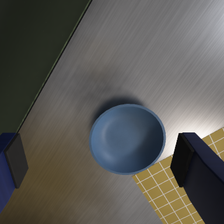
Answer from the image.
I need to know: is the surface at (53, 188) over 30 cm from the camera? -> no
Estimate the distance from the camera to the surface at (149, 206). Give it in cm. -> approximately 28.2 cm
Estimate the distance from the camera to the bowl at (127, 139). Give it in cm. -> approximately 24.3 cm
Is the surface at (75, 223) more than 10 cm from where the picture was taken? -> yes
